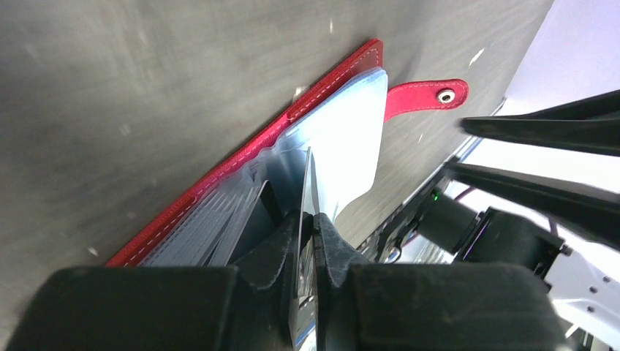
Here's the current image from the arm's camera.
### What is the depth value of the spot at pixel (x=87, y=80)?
0.065m

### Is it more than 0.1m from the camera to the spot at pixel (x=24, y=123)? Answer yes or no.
no

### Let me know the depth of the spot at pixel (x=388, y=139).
0.217m

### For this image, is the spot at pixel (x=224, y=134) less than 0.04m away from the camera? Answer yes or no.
no

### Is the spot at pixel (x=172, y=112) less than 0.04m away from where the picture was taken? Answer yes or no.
no

